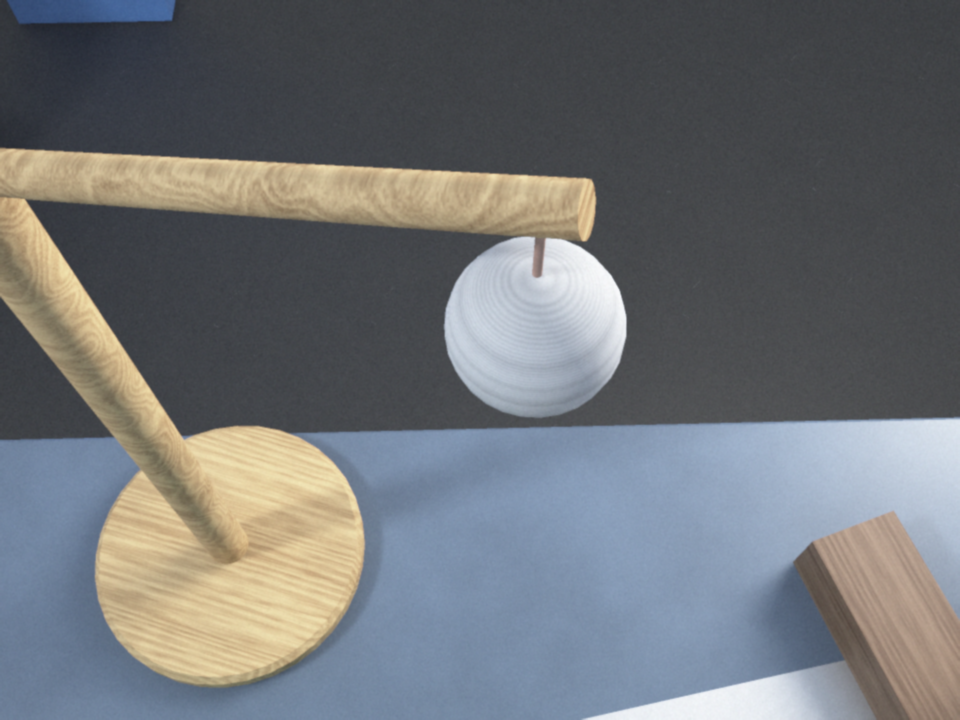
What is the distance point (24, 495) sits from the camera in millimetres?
512

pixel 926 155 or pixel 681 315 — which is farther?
pixel 926 155

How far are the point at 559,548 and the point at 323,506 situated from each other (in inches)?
4.79

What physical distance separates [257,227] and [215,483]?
3.731 feet

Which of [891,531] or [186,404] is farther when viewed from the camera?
[186,404]

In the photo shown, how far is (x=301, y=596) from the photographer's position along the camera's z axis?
472 mm

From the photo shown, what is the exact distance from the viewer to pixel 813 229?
157.7 centimetres

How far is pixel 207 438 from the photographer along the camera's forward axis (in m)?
0.512

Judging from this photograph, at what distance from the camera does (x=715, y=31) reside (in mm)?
1789

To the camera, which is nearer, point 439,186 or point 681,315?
point 439,186

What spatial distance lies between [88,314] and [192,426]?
3.836 feet

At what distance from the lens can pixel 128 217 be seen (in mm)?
1589

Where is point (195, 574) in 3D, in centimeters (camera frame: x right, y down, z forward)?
(-13.9, 10.5, 47.7)

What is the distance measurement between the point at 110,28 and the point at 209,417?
0.836 metres

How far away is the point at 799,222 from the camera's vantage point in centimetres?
158.4

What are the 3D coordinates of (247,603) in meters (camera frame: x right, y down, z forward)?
(-0.112, 0.117, 0.471)

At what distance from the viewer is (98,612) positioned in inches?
19.00
